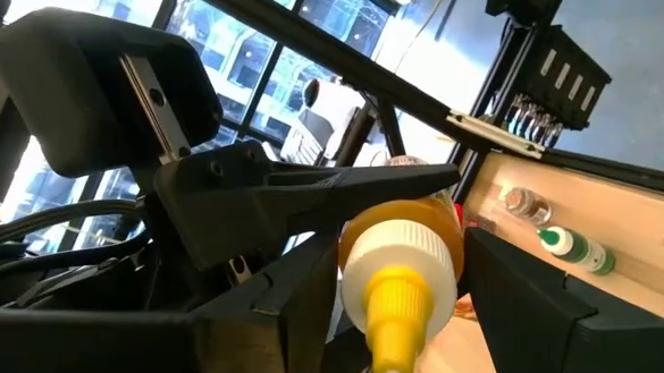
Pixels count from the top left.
When packing items in order from the camera's right side to its left side, would the gripper be packed after the bottle seen at 563,242?
Answer: yes
If the bottle seen at 563,242 were moved halfway toward the white cap seen at 400,243, would it then be left of the white cap seen at 400,243 in the camera's view?
Answer: no
If the gripper traveled in a straight line from the camera to each object, which trip would be shorter, the bottle seen at 563,242 or the white cap seen at 400,243?
Answer: the white cap
If someone denied that the white cap seen at 400,243 is farther from the camera than the bottle seen at 563,242, would they be right or wrong?
Answer: right
